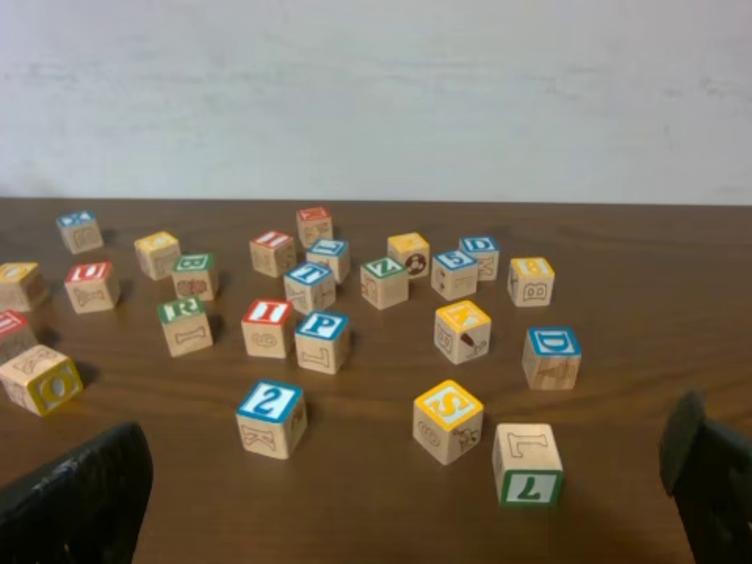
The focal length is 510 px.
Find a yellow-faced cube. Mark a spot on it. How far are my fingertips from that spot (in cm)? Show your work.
Where the fingertips would meet: at (400, 466), depth ≈ 9.5 cm
Yellow-faced cube: at (445, 408), depth ≈ 28.2 cm
Ahead = object depth − fingertip depth = 28.2 − 9.5 = 18.7 cm
Right of the fingertips ≈ 2.5 cm
Down from the fingertips ≈ 3.6 cm
Total distance = √(ahead² + right² + down²) = √(18.7² + 2.5² + 3.6²) = 19.2 cm
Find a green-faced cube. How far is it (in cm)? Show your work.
Location: (525, 453)
Edge pixels: (527, 425), (527, 505)
Size in the image = 505 − 425 = 80 px
Physical size ≈ 4.0 cm
Distance = focal length × physical size / size in the image = 510 × 4.0 / 80 = 25.5 cm
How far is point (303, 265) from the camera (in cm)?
41.5
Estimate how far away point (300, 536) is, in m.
0.252
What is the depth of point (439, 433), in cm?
27.6
